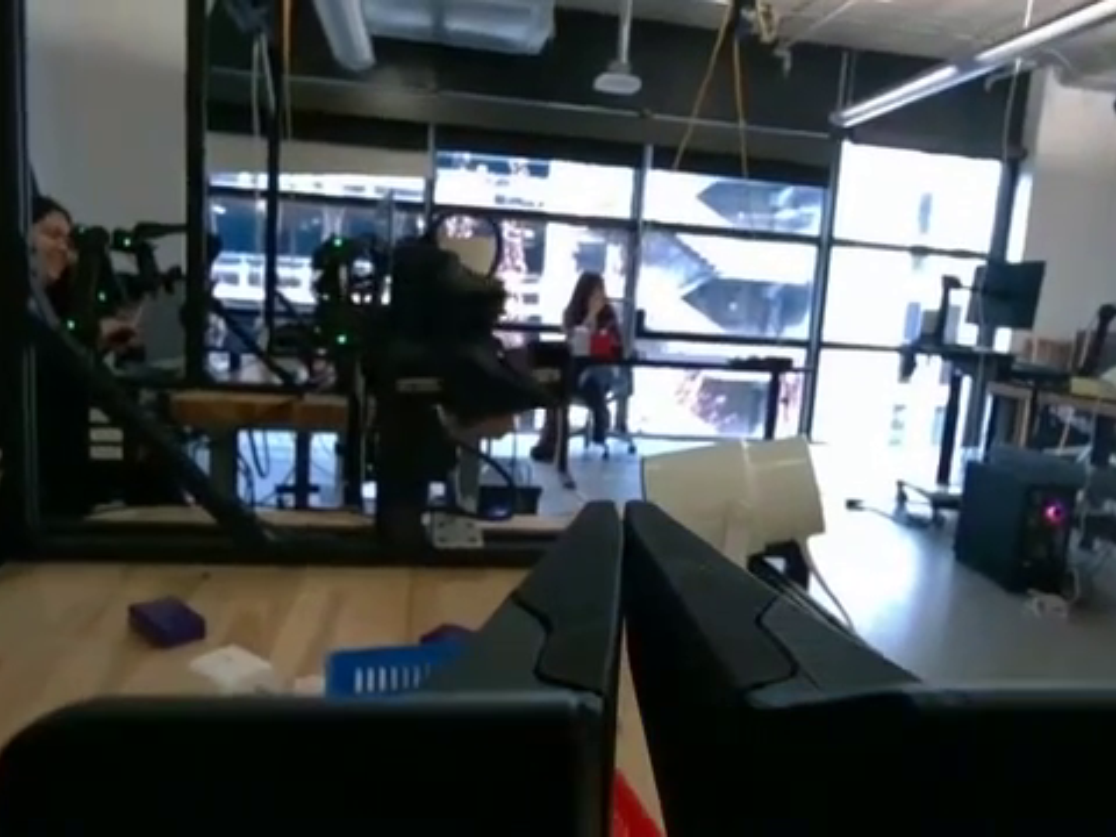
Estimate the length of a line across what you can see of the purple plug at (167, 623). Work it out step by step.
True size ≈ 5.8 cm
Edge pixels: (131, 623), (203, 623)
Size in the image = 203 - 131 = 72 px
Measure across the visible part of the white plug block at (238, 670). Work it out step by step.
True size ≈ 5.2 cm
Edge pixels: (191, 670), (273, 670)
Size in the image = 273 - 191 = 82 px
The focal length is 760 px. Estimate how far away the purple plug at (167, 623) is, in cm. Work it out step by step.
Distance from the camera = focal length · true size / size in the image = 760 · 5.8 / 72 = 61.2 cm
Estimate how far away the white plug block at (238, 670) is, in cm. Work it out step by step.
Distance from the camera = focal length · true size / size in the image = 760 · 5.2 / 82 = 48.2 cm
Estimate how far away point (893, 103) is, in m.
4.276
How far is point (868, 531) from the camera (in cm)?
393.0
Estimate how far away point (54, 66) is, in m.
3.229
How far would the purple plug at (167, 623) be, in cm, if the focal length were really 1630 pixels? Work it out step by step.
Distance from the camera = focal length · true size / size in the image = 1630 · 5.8 / 72 = 131.3 cm
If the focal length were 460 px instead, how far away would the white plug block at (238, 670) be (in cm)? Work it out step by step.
Distance from the camera = focal length · true size / size in the image = 460 · 5.2 / 82 = 29.2 cm
